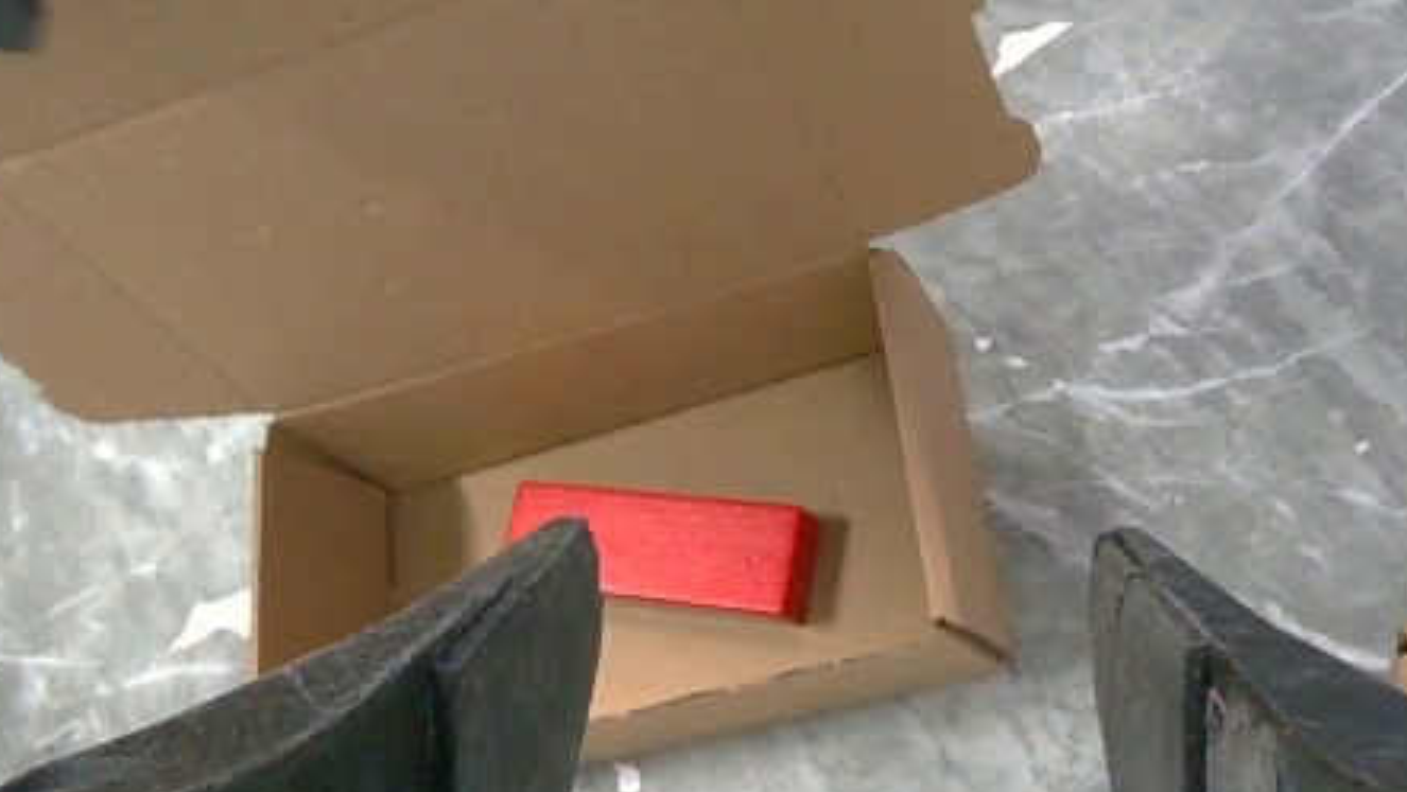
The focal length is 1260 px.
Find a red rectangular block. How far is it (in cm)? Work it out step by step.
Location: (673, 548)
Opposite edges: (655, 599), (669, 495)
Apparent size = √((669 − 655)² + (599 − 495)²) = 105 px
Physical size ≈ 2.7 cm
Distance from the camera = focal length × physical size / apparent size = 1260 × 2.7 / 105 = 32.4 cm
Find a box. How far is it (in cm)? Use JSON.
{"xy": [463, 163], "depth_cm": 25.6}
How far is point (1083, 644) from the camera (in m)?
0.30
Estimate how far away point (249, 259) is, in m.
0.27
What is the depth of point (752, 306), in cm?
30.8
